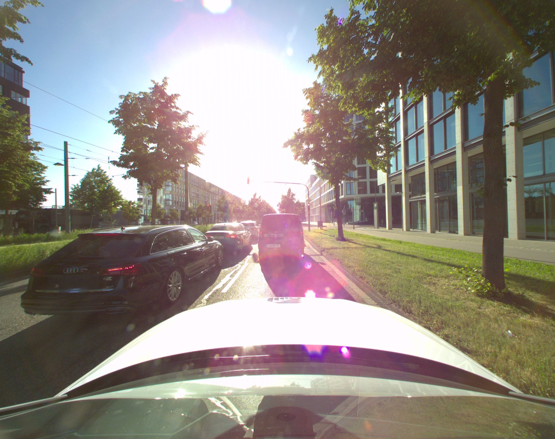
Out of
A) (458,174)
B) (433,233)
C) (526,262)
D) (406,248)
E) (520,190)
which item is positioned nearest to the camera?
(526,262)

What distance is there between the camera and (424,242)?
13313mm

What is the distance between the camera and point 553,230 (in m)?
19.9

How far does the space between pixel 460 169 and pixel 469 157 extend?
3017 millimetres

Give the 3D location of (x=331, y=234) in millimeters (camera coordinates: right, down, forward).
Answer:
(4548, 1419, 18693)

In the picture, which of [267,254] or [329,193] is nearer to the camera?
[267,254]

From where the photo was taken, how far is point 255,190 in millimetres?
70127

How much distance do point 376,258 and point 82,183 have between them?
141ft

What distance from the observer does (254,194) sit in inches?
2773

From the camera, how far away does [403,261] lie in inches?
262

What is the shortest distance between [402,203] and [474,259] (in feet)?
63.8

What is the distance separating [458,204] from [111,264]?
22017 mm

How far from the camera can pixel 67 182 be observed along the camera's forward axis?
62.9 feet

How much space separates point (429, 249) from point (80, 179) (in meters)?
46.0

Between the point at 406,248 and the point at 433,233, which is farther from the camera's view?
the point at 433,233

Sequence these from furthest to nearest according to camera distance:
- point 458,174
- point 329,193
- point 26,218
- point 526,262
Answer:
point 329,193, point 26,218, point 458,174, point 526,262

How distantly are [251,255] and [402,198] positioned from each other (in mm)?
22396

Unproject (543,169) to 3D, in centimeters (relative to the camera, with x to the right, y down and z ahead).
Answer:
(1652, -300, 1307)

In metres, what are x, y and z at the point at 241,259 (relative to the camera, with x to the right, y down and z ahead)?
(-1.55, 1.58, 8.01)

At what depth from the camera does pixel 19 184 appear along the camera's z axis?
47.8 feet

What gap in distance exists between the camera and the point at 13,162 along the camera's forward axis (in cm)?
1408

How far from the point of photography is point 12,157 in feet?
46.4

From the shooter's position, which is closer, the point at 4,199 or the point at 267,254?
the point at 267,254
